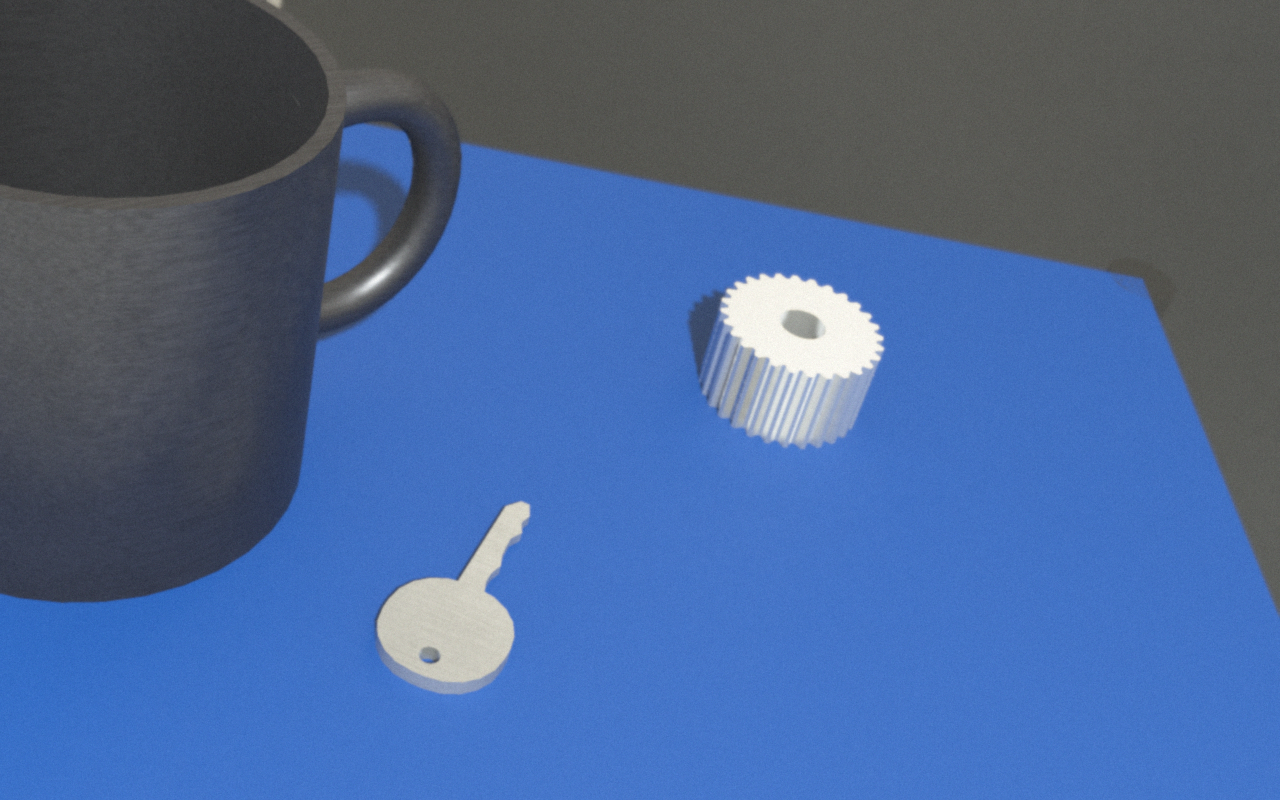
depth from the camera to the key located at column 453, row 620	0.298m
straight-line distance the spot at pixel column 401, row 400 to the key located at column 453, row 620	0.066m
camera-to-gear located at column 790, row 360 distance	0.354m
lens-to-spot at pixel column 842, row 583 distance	0.334m
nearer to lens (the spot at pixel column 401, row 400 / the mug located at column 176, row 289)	the mug located at column 176, row 289
